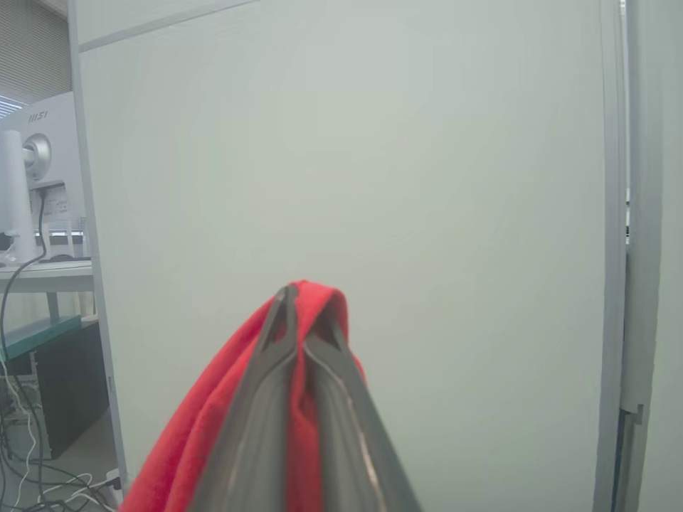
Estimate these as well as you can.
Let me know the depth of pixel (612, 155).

54.6 centimeters

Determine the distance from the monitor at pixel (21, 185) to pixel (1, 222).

13.9 centimeters

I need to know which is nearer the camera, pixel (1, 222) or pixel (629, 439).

pixel (629, 439)

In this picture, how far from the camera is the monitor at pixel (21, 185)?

89.3 centimeters

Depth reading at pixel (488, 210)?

58.3 centimeters

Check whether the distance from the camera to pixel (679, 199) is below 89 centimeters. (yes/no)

yes

